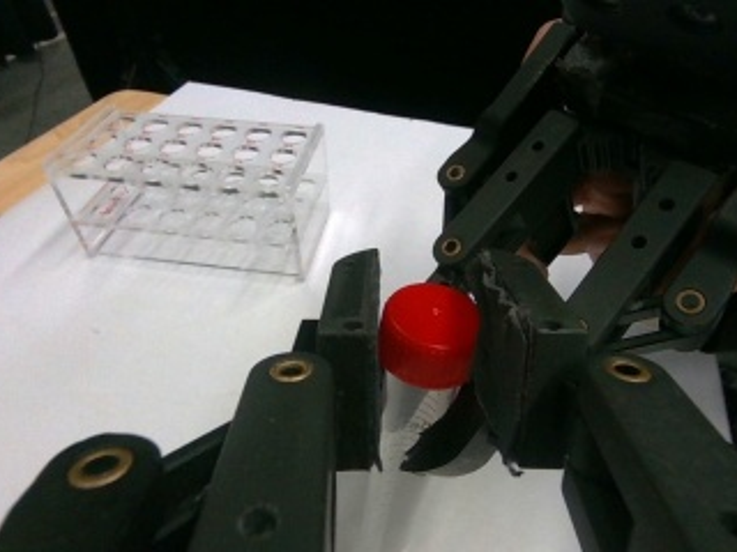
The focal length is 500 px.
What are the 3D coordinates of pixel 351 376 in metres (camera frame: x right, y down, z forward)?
(-0.003, 0.015, 0.077)

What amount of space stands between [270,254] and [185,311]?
0.220 feet

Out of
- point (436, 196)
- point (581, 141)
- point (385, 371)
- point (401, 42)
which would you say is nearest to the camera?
point (385, 371)

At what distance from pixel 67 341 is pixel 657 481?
323 mm

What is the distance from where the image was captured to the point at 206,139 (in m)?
0.329

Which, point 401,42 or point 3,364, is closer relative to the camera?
point 3,364

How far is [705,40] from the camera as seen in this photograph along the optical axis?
102 mm

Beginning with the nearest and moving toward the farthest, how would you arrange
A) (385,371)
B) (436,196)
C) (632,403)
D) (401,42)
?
(632,403)
(385,371)
(436,196)
(401,42)

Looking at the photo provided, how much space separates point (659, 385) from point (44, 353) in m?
0.321

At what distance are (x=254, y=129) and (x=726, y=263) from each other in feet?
0.967

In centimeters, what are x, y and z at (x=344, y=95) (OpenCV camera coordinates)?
(-4.9, -37.2, 103.1)

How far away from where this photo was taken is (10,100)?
1869mm

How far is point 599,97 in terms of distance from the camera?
0.123 m

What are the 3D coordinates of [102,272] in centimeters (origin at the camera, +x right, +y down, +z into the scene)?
(-17.8, -0.2, 33.9)

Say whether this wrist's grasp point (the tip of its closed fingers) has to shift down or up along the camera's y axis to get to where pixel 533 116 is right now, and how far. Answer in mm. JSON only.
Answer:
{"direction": "up", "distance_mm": 53}

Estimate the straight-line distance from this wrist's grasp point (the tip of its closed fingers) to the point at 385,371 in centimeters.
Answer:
2.5

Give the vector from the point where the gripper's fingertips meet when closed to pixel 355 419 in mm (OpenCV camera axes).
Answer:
(-15, 15, -34)

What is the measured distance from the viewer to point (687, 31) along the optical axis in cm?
10.3

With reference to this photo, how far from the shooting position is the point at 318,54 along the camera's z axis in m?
1.017

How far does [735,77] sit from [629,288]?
0.170ft

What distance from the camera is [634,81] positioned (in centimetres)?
11.9

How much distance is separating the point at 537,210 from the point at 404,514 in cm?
15.8

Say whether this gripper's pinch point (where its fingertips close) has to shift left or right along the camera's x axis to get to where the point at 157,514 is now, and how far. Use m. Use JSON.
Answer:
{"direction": "left", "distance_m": 0.038}

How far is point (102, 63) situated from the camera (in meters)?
1.307

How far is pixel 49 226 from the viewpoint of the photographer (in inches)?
14.73

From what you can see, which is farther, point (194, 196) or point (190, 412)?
point (194, 196)

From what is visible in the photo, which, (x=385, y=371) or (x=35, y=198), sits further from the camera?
(x=35, y=198)
